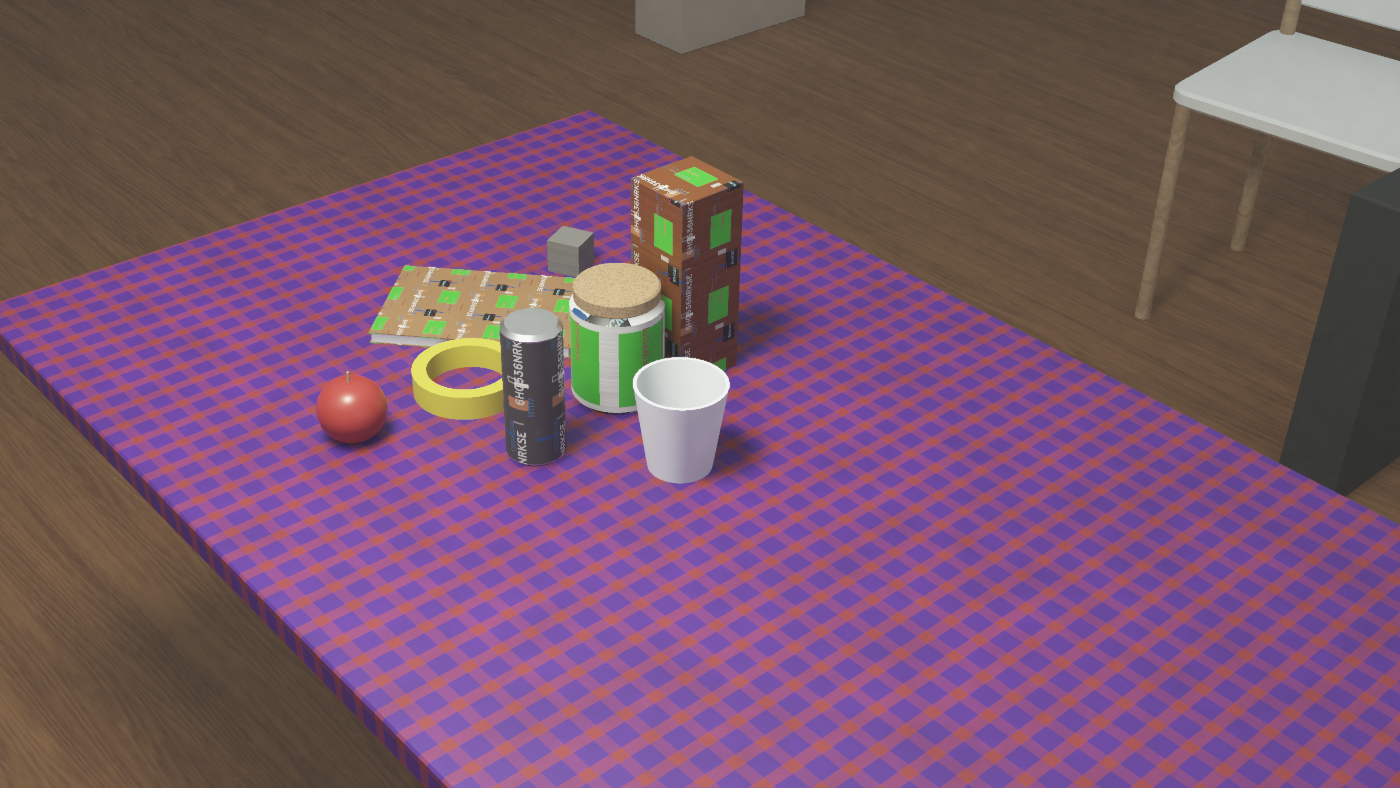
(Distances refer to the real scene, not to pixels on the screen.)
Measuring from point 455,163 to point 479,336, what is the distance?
41.4cm

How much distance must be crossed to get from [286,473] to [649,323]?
34.1 centimetres

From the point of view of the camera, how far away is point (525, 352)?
4.422 ft

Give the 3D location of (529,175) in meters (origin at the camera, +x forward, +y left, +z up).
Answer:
(1.895, 0.199, 0.255)

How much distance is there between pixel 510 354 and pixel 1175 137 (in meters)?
1.854

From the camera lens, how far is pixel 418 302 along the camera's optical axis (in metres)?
1.623

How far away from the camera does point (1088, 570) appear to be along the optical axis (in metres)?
1.315

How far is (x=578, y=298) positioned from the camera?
4.715 feet

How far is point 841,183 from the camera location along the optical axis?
3.521m

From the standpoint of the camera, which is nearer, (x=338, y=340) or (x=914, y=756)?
(x=914, y=756)

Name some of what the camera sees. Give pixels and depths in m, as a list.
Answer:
- cube [570,251]: 1.682 m
- box [692,254]: 1.448 m

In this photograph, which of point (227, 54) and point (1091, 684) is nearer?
point (1091, 684)

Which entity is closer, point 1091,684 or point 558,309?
point 1091,684

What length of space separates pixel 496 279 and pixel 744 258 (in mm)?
268

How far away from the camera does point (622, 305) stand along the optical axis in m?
1.422

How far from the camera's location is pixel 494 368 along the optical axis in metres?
1.543

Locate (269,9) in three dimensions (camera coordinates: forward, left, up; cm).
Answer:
(431.8, 114.5, 102.3)

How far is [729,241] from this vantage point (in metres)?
1.474
